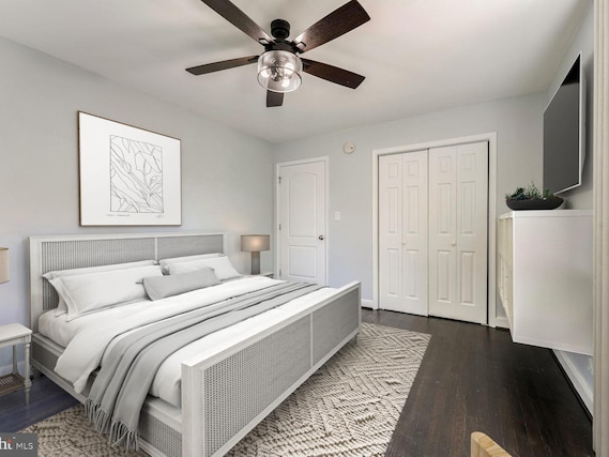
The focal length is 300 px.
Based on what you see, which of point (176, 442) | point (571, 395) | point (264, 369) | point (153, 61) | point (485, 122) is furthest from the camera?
point (485, 122)

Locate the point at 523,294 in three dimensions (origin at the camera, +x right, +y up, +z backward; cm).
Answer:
(132, -40, -180)

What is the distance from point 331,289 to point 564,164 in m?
2.06

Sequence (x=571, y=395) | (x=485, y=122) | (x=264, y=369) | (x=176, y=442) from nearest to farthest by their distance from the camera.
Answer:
(x=176, y=442) < (x=264, y=369) < (x=571, y=395) < (x=485, y=122)

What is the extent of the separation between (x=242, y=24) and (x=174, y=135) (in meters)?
2.12

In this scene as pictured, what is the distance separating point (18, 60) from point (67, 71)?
317mm

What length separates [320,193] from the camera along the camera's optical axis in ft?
14.8

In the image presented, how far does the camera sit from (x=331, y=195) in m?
4.41

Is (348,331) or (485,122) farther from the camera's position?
(485,122)

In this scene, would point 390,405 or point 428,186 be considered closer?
point 390,405

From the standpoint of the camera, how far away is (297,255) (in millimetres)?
4766

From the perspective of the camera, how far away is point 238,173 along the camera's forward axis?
427 centimetres

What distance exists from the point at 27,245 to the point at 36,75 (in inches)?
53.1

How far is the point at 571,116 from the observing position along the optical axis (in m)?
2.09

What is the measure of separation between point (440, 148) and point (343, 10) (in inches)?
103

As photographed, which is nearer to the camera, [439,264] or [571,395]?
[571,395]

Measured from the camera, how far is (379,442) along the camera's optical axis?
1.63 meters

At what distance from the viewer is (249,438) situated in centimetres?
165

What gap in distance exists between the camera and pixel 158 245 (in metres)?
3.19

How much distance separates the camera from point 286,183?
15.8 ft

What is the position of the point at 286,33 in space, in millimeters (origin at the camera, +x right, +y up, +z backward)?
(-119, 1270, -1958)

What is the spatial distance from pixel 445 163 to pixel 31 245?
13.5ft

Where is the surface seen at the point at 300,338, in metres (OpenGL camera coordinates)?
(-0.03, -0.73, -1.99)
